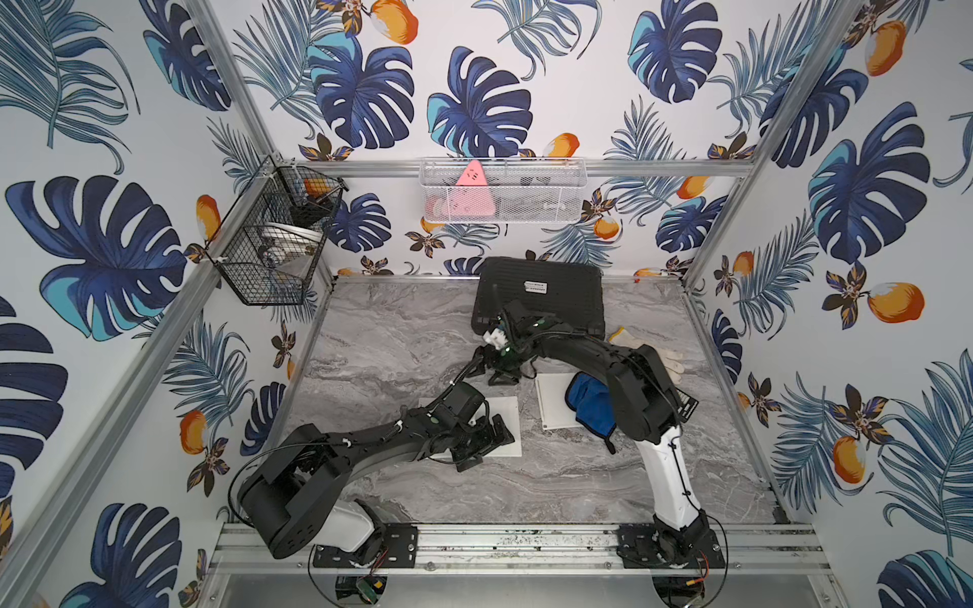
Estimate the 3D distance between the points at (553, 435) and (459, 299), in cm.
50.6
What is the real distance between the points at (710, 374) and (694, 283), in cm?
35.8
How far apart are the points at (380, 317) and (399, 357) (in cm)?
16.3
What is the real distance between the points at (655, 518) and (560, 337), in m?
0.363
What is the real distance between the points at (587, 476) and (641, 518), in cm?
13.3
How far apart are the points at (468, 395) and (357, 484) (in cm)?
37.4
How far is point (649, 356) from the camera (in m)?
0.597
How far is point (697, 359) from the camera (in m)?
1.053
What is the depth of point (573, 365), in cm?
67.7
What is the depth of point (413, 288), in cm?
121.8
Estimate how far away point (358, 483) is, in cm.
84.4
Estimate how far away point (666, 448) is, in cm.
59.9
